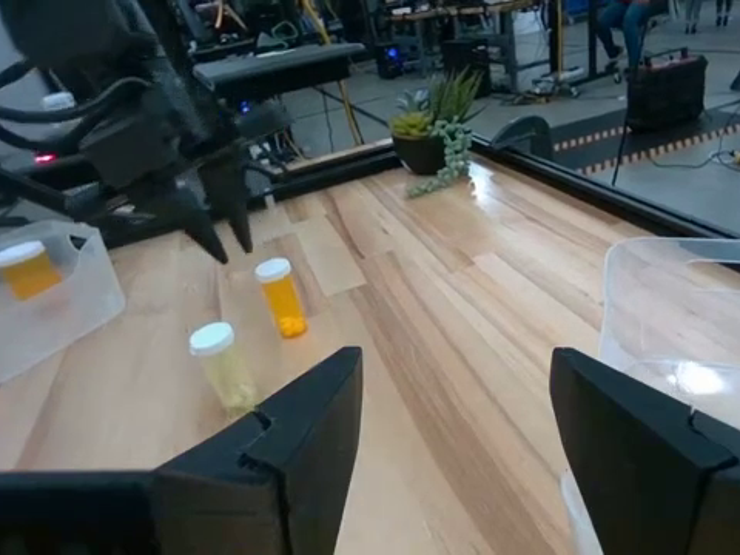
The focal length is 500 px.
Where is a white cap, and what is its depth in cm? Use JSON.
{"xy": [211, 338], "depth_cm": 30.4}
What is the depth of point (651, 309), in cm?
35.4
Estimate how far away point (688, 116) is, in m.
3.41
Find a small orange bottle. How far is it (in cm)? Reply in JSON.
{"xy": [23, 264], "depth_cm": 47.4}
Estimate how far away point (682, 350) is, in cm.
31.0
